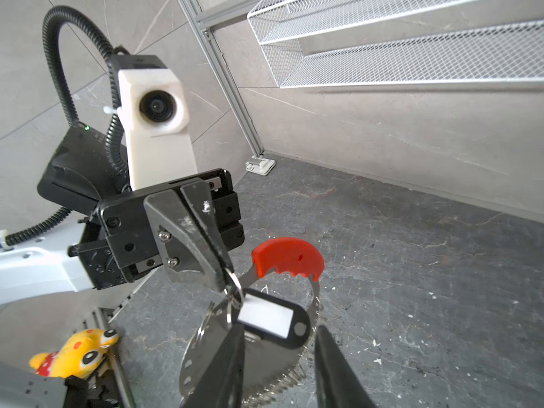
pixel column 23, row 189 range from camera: 52.5 cm
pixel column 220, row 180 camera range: 20.8 cm
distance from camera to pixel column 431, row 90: 39.8 cm
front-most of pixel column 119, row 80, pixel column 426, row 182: pixel column 119, row 80
